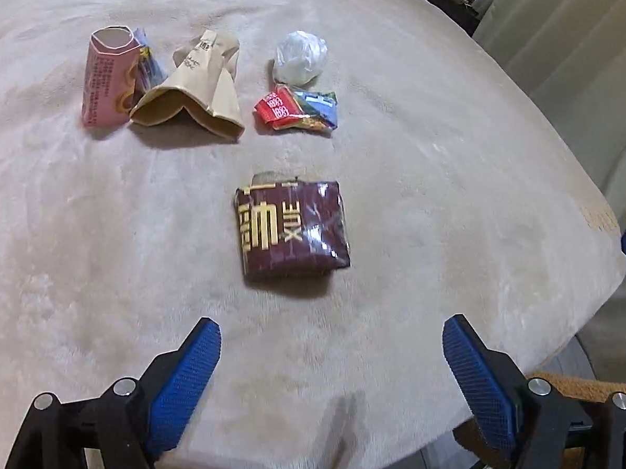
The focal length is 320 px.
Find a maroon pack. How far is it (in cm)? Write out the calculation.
Location: (292, 231)
Edges: (237, 231), (345, 217)
Apparent size = sqrt((345 - 237)**2 + (231 - 217)**2) = 109 px
True size ~ 5.8 cm
Distance = focal length * true size / apparent size = 320 * 5.8 / 109 = 17.0 cm
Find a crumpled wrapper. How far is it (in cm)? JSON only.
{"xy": [295, 111], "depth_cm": 22.0}
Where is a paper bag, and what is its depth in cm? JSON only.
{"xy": [196, 90], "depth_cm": 15.7}
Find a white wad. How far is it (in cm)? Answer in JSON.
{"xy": [300, 57], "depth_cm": 23.5}
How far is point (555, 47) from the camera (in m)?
1.170
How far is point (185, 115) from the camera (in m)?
0.191
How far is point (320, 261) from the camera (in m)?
0.160
